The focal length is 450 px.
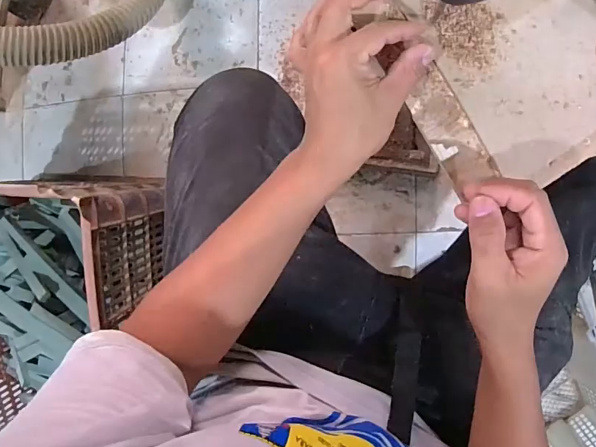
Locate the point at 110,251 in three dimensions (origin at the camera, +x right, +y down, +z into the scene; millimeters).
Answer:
(-273, 43, 617)

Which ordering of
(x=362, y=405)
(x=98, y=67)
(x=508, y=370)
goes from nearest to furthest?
(x=508, y=370)
(x=362, y=405)
(x=98, y=67)

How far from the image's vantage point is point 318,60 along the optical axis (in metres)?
0.317

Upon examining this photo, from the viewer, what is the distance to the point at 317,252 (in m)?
0.488

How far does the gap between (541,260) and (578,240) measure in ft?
0.751

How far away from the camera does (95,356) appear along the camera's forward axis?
311mm

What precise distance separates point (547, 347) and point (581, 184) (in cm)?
19.3

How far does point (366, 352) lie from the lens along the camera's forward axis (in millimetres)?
434

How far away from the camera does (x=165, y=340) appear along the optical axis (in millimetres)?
354

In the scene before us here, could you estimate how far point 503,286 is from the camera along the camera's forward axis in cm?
28.9

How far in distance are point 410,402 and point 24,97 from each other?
1.033 meters

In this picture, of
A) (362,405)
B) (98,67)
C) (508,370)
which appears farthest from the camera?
(98,67)

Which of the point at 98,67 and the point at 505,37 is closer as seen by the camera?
the point at 505,37

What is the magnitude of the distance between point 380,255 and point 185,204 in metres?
0.480

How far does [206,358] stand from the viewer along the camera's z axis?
38.4 centimetres

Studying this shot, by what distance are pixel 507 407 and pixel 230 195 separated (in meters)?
0.348

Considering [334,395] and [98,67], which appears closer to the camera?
[334,395]

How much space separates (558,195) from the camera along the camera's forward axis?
17.60 inches

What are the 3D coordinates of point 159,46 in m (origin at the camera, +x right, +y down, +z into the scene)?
(-0.293, -0.361, 0.859)

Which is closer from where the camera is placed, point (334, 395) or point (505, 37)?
point (505, 37)

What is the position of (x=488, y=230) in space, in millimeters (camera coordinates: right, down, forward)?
(130, 6, 290)

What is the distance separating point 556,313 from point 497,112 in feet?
0.841

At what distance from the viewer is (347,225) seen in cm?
86.7
